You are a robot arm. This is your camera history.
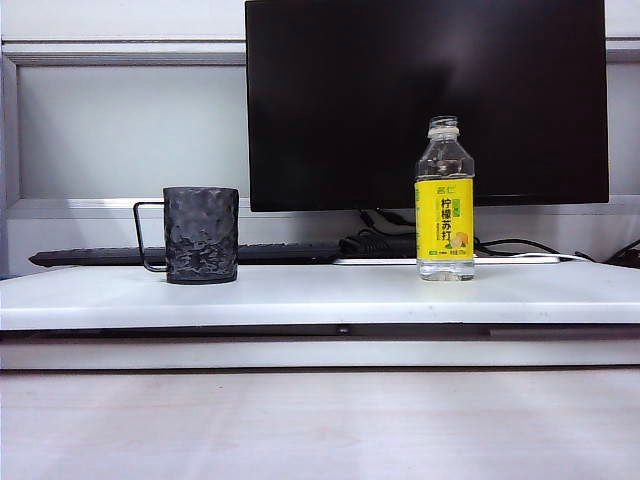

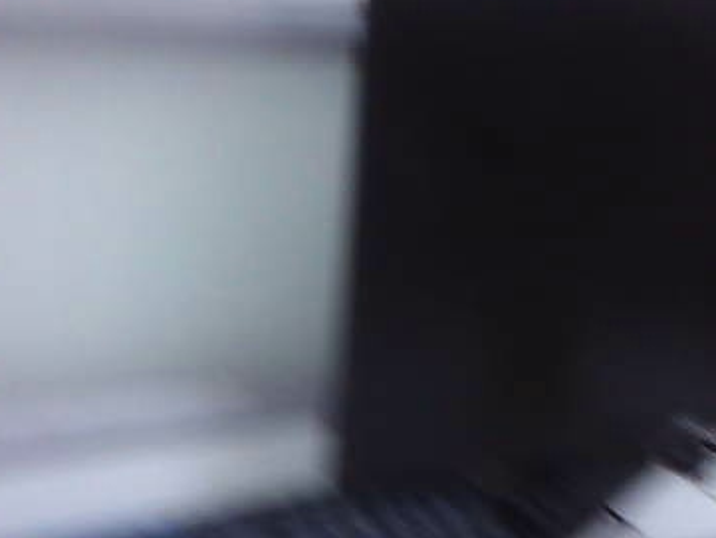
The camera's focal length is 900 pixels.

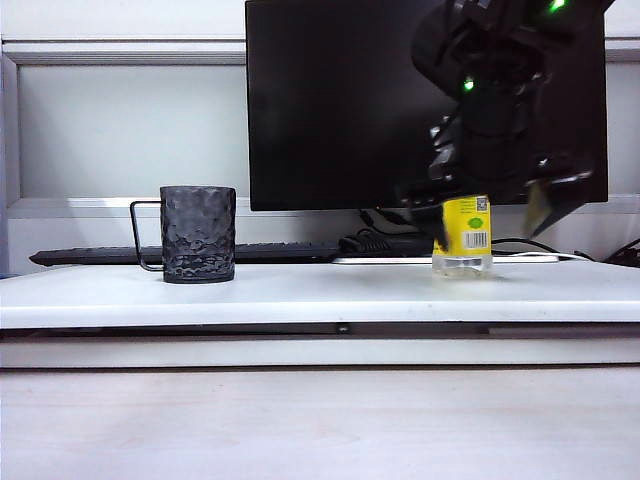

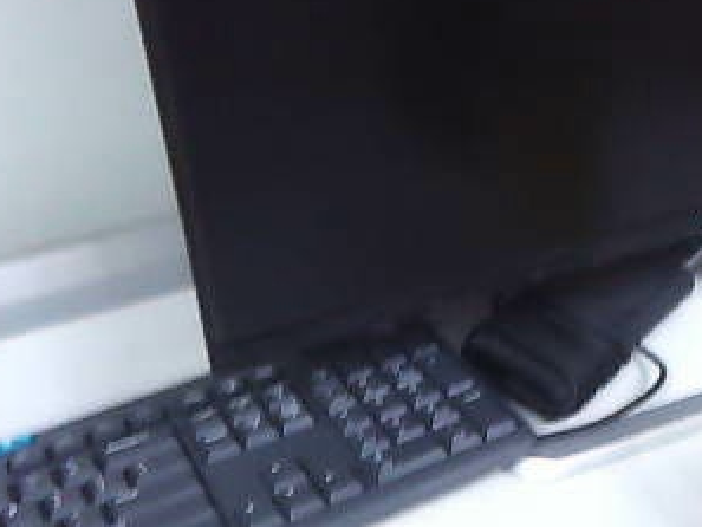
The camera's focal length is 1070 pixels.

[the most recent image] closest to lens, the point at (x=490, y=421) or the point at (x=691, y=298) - the point at (x=490, y=421)
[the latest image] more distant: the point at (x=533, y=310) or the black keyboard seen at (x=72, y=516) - the point at (x=533, y=310)
